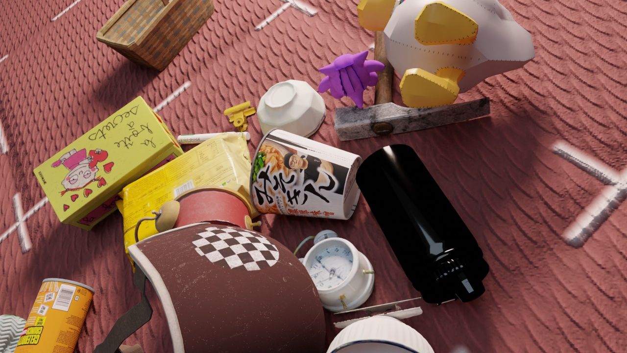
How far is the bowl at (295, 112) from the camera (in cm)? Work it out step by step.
Opposite edges: (256, 110), (326, 110)
Real size across the line of sight: about 11.4 cm
Size in the image = 326 - 256 = 70 px
Focal length: about 450 px
Depth = focal length * real size / size in the image = 450 * 11.4 / 70 = 73.3 cm
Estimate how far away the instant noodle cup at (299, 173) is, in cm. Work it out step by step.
Opposite edges: (252, 163), (361, 162)
Real size across the line of sight: about 14.9 cm
Size in the image = sqrt((361 - 252)^2 + (163 - 162)^2) = 109 px
Depth = focal length * real size / size in the image = 450 * 14.9 / 109 = 61.5 cm
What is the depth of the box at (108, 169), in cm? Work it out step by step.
Opposite edges: (52, 207), (166, 125)
Real size across the line of sight: about 24.3 cm
Size in the image = sqrt((166 - 52)^2 + (207 - 125)^2) = 140 px
Depth = focal length * real size / size in the image = 450 * 24.3 / 140 = 78.1 cm
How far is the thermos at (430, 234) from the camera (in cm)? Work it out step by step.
Opposite edges: (372, 153), (470, 301)
Real size across the line of sight: about 20.8 cm
Size in the image = sqrt((470 - 372)^2 + (301 - 153)^2) = 178 px
Depth = focal length * real size / size in the image = 450 * 20.8 / 178 = 52.6 cm
